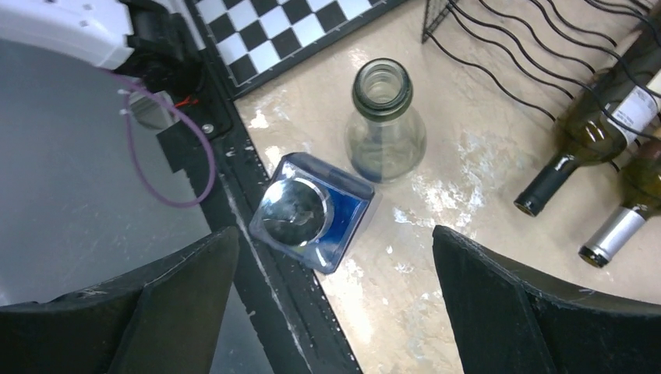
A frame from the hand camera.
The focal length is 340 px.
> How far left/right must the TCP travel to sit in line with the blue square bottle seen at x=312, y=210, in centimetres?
Left: 1.1 centimetres.
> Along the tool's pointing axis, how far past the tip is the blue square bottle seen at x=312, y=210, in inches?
1.2 inches.
